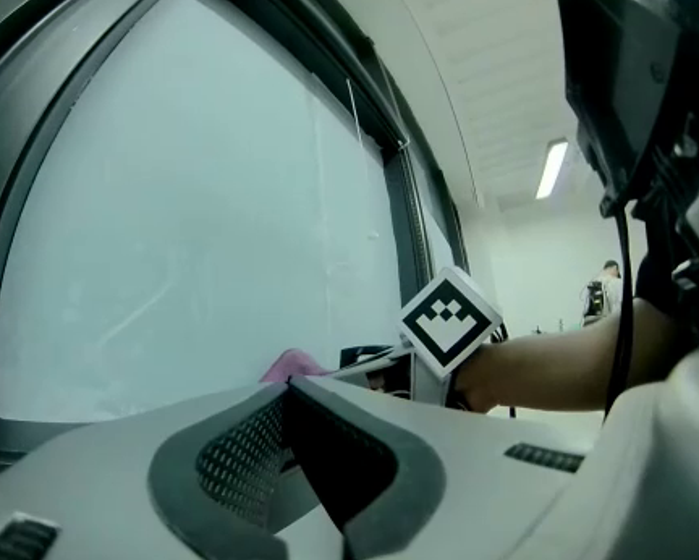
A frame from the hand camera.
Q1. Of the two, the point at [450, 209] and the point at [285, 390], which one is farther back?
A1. It would be the point at [450, 209].

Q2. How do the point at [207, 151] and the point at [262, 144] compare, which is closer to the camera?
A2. The point at [207, 151], I think.

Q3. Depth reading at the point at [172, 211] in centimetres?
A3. Estimated at 19.2 cm.

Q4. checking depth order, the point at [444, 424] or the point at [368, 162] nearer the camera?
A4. The point at [444, 424].

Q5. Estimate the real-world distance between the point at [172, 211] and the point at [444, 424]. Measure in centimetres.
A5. They're about 26.2 cm apart.

